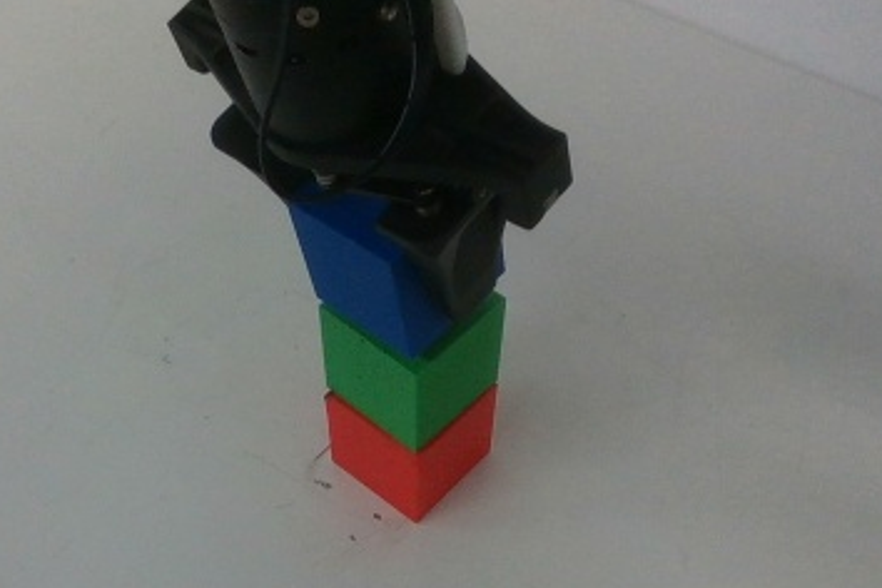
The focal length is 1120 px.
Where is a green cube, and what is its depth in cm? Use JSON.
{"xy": [402, 392], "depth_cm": 41.5}
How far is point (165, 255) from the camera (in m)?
0.583
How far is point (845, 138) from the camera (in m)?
0.614
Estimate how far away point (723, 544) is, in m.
0.475
